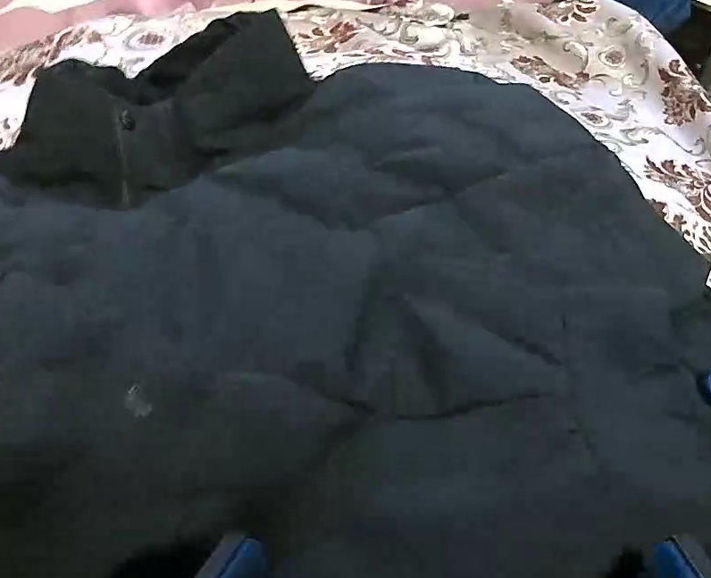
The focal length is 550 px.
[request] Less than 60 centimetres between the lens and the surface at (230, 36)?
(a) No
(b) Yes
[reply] (b)
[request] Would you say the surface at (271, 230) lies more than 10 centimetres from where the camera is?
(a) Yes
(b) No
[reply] (a)
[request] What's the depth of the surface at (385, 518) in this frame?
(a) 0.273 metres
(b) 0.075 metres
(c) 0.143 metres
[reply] (c)
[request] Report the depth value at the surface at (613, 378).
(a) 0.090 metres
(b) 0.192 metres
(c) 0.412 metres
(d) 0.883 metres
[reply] (b)
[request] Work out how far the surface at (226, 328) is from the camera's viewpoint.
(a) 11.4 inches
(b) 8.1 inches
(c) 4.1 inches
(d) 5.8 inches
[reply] (b)
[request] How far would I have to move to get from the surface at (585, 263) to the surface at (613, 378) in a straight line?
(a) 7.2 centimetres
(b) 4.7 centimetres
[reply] (a)
